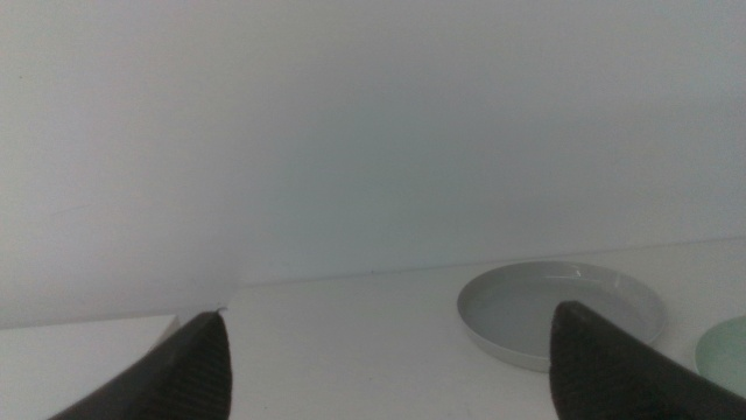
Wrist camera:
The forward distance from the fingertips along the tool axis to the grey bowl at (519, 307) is fourteen inches.
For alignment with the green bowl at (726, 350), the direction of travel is right.
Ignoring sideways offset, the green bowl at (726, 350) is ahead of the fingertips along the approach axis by ten inches.
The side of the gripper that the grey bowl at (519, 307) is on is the right.
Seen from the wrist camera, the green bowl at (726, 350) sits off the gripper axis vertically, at eight inches down.
